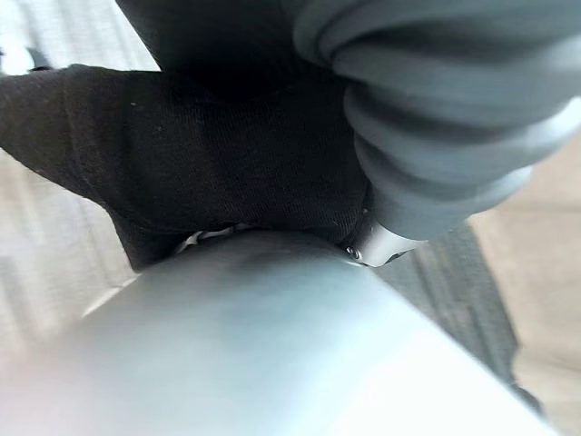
**What's the distance to the point at (443, 181) from the camera position (mm)? No need to be exact.**
59 mm

**What's the distance to the point at (293, 291) from the camera position (mm)? No need to be exact.**
80 mm

**What's the distance to the point at (465, 152) from the camera position (mm)? No need to be exact.**
52 mm

